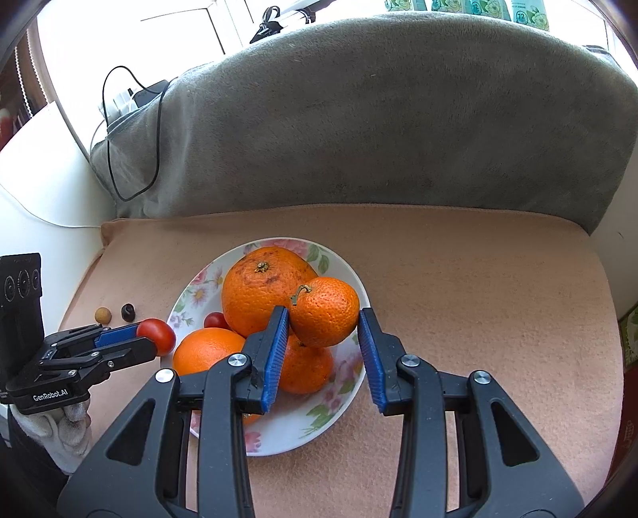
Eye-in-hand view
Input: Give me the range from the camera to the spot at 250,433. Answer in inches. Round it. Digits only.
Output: 5
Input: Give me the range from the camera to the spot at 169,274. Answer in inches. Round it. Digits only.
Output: 11
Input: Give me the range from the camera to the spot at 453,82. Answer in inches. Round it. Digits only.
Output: 5
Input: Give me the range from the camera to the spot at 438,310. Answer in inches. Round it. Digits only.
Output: 7
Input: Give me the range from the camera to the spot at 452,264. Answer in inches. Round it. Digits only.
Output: 7
